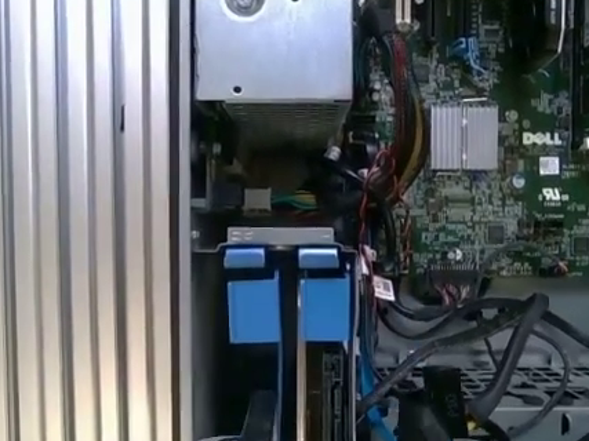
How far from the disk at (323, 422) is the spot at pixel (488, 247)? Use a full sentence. A string stretched from the spot at pixel (488, 247) to the disk at (323, 422) would measure 19.0 cm.
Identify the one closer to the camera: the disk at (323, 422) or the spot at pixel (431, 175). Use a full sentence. Between the disk at (323, 422) and the spot at pixel (431, 175), the one closer to the camera is the disk at (323, 422).
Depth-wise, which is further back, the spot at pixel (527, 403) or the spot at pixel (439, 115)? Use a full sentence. Of the spot at pixel (527, 403) and the spot at pixel (439, 115), the more distant from the viewpoint is the spot at pixel (439, 115).
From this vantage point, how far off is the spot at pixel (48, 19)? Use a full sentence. Measured from the camera, the spot at pixel (48, 19) is 37.7 cm away.
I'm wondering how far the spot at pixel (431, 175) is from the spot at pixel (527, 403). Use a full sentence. Going straight from the spot at pixel (527, 403) to the spot at pixel (431, 175) covers 15.2 cm.
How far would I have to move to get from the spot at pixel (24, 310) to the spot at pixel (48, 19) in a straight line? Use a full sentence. The straight-line distance between the spot at pixel (24, 310) and the spot at pixel (48, 19) is 20.0 cm.
